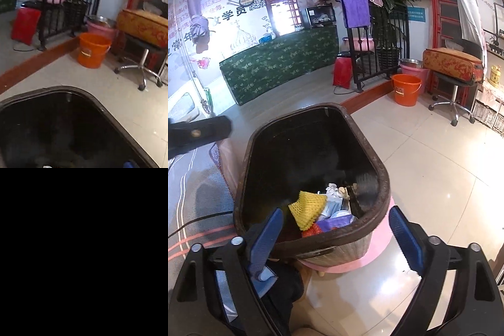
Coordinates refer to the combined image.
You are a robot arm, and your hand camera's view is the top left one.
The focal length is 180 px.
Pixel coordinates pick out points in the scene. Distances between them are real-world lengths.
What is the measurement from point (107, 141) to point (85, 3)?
181.0 cm

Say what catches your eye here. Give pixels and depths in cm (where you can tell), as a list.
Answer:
- orange bucket (93,49): 151.3 cm
- dark brown trash bin (0,146)
- stool (143,56): 159.6 cm

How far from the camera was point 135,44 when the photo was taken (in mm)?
1814

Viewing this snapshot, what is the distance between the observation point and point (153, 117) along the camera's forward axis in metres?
1.28

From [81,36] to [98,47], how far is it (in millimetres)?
220

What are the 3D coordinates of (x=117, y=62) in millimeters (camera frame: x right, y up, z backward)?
(351, 226, -1856)

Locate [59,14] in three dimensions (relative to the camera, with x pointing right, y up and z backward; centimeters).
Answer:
(-20.6, 64.1, -153.6)

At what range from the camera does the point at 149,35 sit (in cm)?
130.8

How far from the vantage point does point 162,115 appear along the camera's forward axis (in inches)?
52.05

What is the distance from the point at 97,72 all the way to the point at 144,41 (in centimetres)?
50.3

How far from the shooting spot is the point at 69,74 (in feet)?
4.85

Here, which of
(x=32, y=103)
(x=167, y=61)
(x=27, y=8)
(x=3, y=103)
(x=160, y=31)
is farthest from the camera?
(x=167, y=61)

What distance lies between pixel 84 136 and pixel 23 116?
13.6cm

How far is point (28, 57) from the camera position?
1326 millimetres

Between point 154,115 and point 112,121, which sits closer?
point 112,121

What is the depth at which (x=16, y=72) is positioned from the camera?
121.4 cm

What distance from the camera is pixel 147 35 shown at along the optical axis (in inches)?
51.72

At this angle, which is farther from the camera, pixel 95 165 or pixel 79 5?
pixel 79 5
